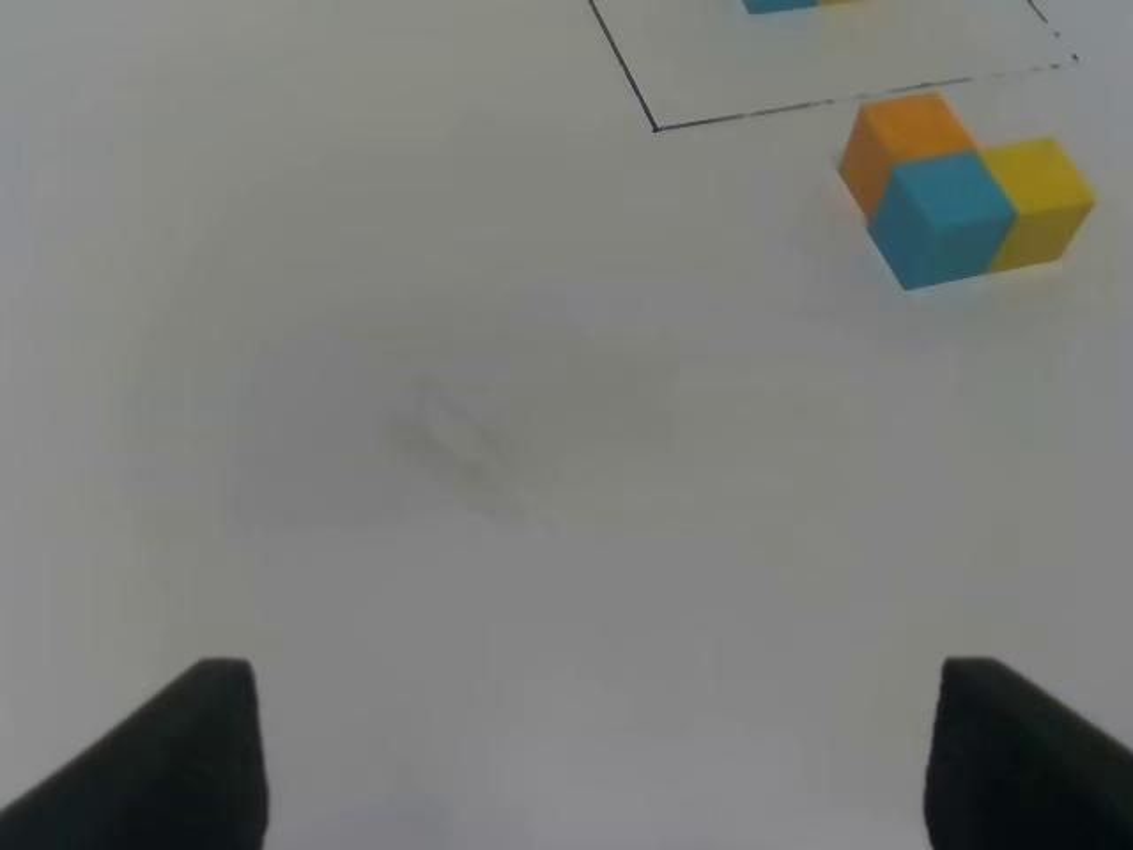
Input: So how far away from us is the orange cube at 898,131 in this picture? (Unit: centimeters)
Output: 47.4 cm
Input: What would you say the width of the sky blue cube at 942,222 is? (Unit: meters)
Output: 0.060 m
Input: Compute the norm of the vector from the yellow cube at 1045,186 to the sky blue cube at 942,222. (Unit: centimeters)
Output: 5.0 cm
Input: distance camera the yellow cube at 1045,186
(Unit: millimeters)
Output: 456 mm
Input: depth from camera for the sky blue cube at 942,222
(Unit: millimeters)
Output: 447 mm
